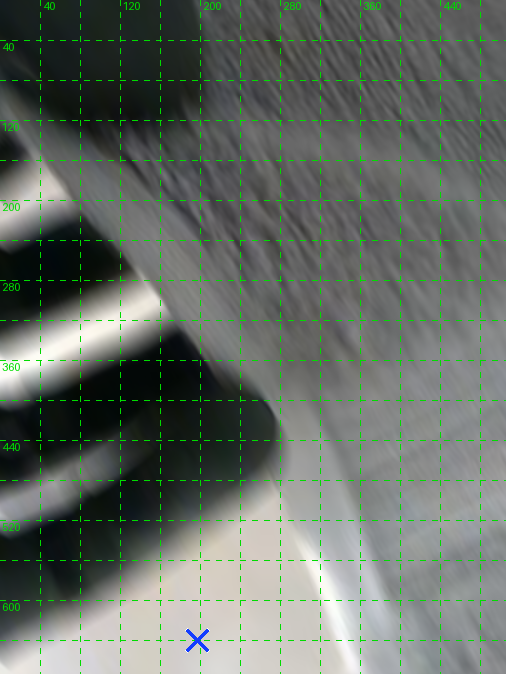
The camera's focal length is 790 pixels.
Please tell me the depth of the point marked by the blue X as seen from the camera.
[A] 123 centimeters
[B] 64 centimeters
B
